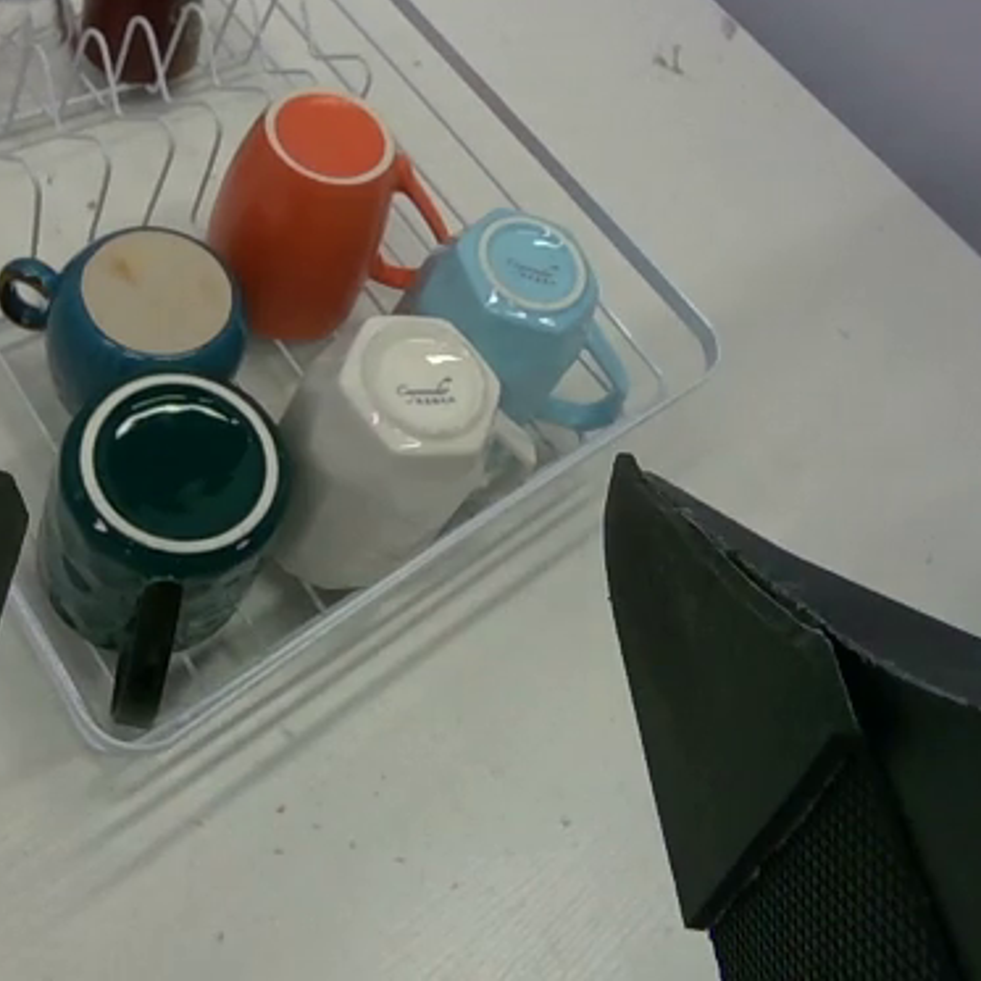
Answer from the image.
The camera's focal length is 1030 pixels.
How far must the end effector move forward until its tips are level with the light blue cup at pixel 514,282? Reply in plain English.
21.4 cm more.
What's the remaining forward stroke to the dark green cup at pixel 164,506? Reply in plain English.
Approx. 11.4 cm.
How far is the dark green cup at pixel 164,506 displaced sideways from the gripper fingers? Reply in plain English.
5.5 cm to the left to line up with the dark green cup at pixel 164,506.
